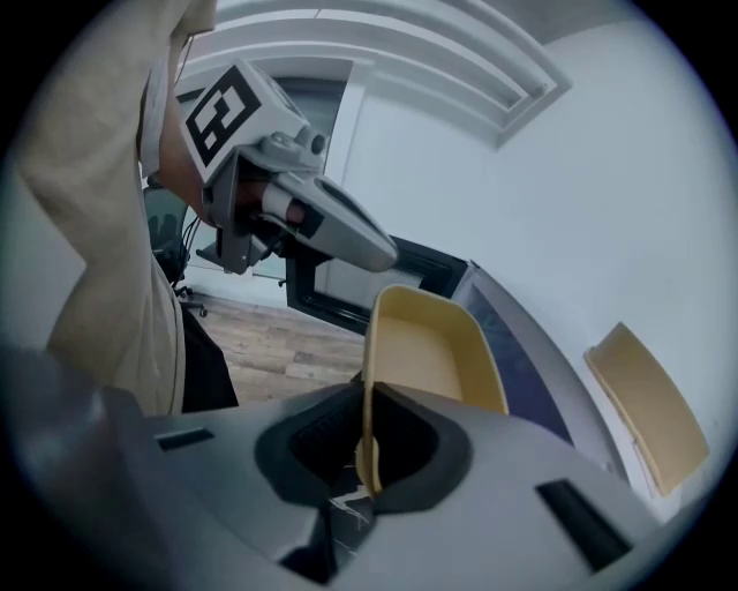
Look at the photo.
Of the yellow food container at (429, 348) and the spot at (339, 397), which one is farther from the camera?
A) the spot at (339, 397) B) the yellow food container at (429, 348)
B
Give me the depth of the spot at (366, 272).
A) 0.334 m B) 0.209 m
A
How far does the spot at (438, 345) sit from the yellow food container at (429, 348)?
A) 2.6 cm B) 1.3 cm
B
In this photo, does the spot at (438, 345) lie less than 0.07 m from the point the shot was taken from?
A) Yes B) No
B
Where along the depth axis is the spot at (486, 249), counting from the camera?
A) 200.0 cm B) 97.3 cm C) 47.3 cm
B
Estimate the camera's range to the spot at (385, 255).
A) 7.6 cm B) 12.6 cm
B
